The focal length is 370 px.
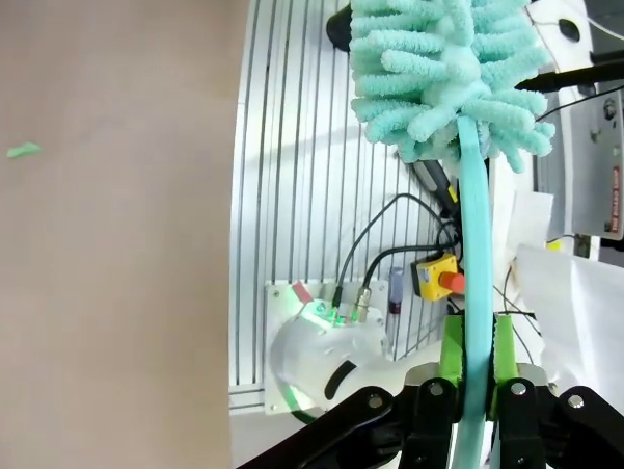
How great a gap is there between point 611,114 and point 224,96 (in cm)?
73.4

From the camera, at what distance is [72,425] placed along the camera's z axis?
32.1cm

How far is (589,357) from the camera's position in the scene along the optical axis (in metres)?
0.418

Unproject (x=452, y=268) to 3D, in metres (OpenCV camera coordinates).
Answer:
(0.238, 0.057, 0.605)

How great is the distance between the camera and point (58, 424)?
12.31 inches

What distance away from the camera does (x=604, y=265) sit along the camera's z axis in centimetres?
38.1

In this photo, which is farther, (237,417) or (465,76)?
(237,417)

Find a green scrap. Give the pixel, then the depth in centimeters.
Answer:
(22, 148), 28.8 centimeters

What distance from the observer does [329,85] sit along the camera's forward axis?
53.5cm

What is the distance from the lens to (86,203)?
13.09 inches

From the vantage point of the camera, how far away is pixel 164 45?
1.141 ft

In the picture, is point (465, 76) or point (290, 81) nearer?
point (465, 76)

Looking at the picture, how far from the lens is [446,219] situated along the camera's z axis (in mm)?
640

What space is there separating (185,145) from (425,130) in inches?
12.16

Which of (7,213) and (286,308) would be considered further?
(286,308)

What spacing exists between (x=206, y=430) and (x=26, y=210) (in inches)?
12.65

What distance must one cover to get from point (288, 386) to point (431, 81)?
48.3cm

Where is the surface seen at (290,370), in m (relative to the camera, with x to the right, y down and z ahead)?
(-0.031, 0.186, 0.491)
